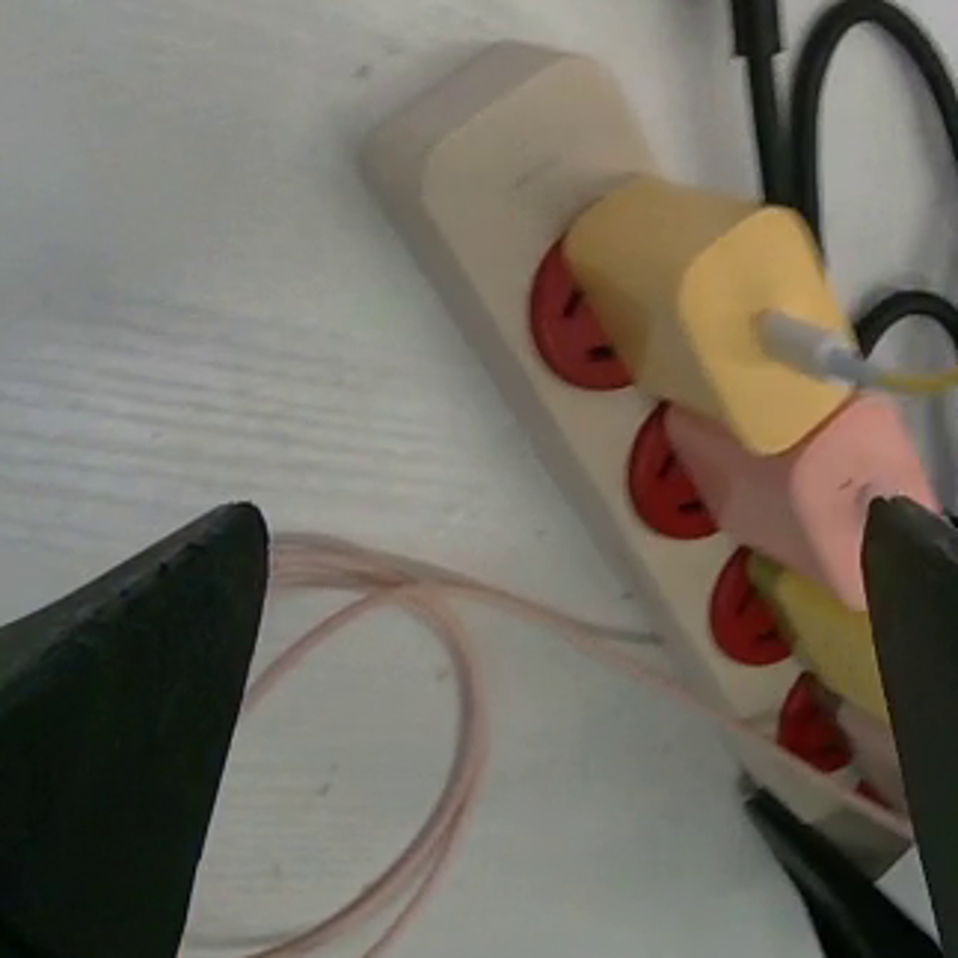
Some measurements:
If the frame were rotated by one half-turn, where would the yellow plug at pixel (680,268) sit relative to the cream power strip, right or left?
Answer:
left
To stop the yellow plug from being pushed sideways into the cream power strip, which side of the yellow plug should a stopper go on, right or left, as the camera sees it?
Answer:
left
